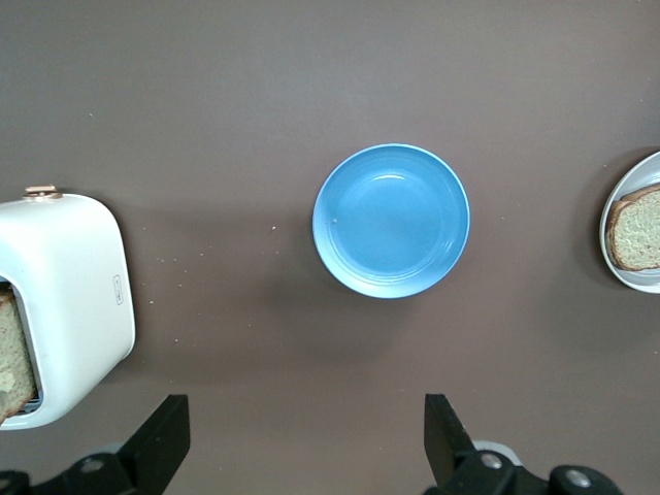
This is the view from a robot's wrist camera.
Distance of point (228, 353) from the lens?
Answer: about 0.567 meters
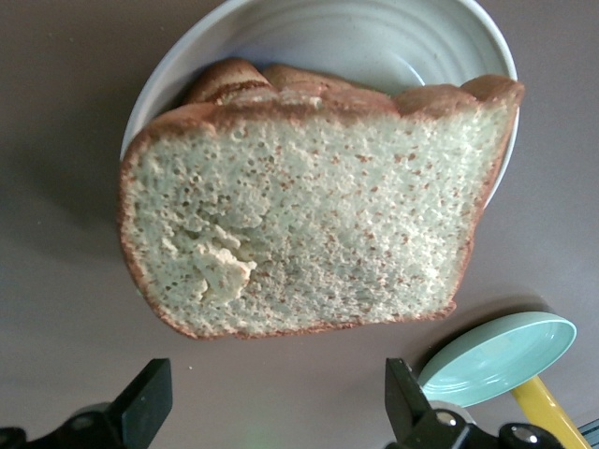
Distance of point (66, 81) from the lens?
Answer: about 0.142 meters
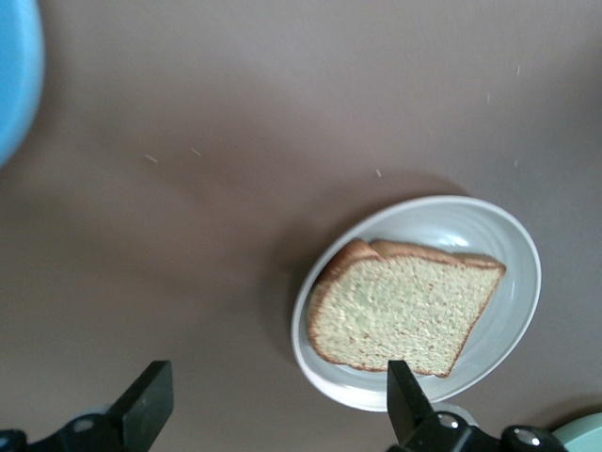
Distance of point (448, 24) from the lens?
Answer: about 0.217 meters
